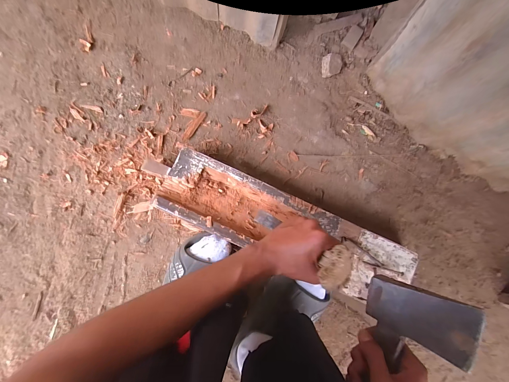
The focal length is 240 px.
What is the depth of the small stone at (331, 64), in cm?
57.1
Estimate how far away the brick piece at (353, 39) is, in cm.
58.4
